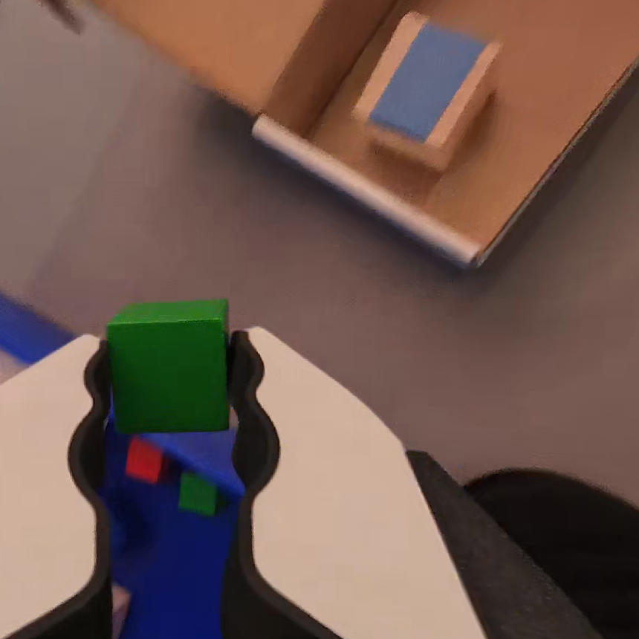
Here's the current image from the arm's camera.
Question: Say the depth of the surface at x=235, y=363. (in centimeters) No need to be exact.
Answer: 12 cm, roughly.

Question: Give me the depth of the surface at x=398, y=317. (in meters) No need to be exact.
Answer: It's roughly 0.30 m from the lens.

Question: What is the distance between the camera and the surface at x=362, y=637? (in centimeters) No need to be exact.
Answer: The surface at x=362, y=637 sits about 7 cm away.

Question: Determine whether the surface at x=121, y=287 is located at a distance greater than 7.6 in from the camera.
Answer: Yes.

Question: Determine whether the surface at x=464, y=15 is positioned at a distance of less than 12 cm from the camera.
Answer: No.

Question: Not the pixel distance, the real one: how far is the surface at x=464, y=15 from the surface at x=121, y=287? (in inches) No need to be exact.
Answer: It's about 8 in.

